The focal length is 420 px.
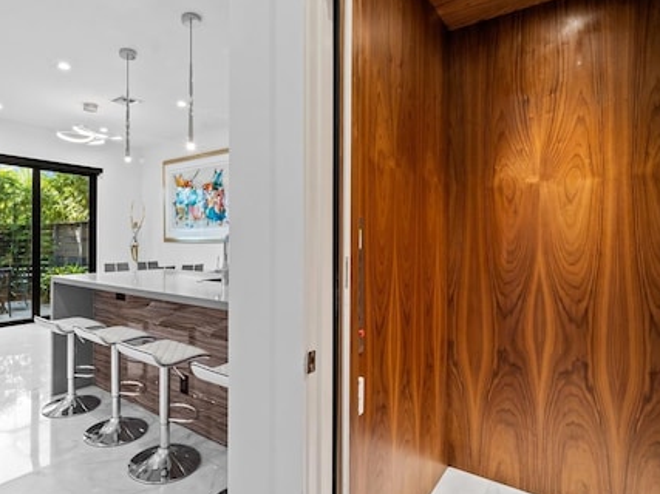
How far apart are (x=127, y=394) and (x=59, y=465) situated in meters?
0.81

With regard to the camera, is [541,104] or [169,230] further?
[169,230]

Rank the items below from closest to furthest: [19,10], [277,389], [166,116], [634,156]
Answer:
[277,389], [634,156], [19,10], [166,116]

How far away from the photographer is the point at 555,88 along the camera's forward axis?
2.08 m

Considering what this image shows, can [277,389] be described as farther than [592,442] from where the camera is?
No

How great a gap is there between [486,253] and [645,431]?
94 centimetres

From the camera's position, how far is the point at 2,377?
3315 millimetres

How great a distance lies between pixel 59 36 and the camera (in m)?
3.02

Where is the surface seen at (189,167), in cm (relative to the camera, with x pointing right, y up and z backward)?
(-215, 120, -614)

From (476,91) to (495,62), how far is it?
147 mm

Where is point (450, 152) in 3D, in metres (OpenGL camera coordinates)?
(0.59, 0.48, -2.28)

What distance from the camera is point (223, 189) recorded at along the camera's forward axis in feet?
19.2

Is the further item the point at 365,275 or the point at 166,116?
the point at 166,116

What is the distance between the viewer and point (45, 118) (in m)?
4.99

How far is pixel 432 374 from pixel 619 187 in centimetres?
112

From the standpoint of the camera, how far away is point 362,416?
1320mm

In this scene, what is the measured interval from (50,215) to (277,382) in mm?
6229

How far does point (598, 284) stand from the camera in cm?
202

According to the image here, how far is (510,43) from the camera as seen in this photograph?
84.6 inches

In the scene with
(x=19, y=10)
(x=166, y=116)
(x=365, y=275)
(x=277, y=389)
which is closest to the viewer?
(x=277, y=389)

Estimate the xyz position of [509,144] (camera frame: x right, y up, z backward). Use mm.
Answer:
(824, 487, -2162)

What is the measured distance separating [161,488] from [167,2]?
2.94m

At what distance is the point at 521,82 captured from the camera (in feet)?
7.01
